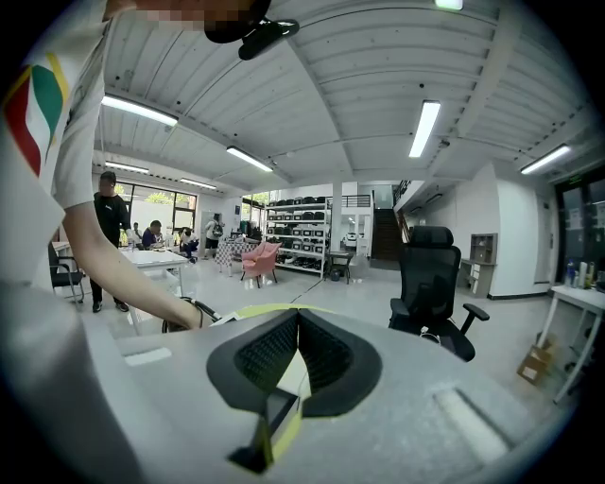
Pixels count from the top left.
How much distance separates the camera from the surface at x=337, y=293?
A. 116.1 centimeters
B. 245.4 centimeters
B.
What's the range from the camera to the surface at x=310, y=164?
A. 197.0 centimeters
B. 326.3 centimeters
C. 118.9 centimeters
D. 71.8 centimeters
B.
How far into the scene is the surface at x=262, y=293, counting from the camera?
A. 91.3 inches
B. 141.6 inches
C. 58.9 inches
A.
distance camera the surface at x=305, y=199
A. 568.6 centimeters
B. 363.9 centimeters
B.
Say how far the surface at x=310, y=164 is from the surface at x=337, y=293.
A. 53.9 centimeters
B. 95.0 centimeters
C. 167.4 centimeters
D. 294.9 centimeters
D.
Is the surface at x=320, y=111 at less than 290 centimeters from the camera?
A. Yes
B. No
A.
